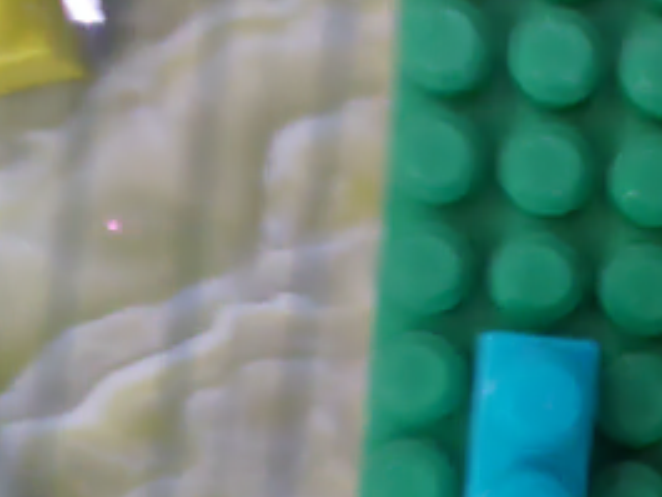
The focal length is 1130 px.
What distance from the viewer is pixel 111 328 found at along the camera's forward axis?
0.39 metres

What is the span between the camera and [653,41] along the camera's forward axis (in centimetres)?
31.0

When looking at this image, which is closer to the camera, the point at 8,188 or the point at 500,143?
the point at 500,143

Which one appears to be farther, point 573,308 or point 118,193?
point 118,193

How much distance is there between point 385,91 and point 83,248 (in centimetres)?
11.3

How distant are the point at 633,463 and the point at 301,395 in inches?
4.64

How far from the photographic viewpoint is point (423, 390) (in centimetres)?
31.6

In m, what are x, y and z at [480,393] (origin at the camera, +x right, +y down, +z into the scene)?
(0.039, 0.038, 0.293)

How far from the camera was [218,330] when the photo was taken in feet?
1.26

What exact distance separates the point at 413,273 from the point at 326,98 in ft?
0.29

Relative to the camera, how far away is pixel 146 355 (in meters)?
0.39

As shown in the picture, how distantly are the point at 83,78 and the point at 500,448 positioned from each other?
190 millimetres

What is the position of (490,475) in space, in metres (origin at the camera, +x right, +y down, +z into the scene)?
(0.042, 0.060, 0.292)

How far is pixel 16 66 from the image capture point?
35.6 centimetres

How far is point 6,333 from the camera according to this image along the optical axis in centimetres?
38.8

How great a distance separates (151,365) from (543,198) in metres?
0.15

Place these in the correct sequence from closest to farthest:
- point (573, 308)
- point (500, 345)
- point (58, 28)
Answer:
point (500, 345)
point (573, 308)
point (58, 28)

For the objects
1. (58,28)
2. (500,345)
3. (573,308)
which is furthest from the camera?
(58,28)

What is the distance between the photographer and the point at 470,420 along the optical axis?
317 mm

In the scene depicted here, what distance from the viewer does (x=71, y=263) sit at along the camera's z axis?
38.7cm

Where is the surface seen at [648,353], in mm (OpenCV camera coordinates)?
(90, 30, 314)

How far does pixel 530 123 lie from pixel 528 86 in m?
0.01

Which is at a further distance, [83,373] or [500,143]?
[83,373]
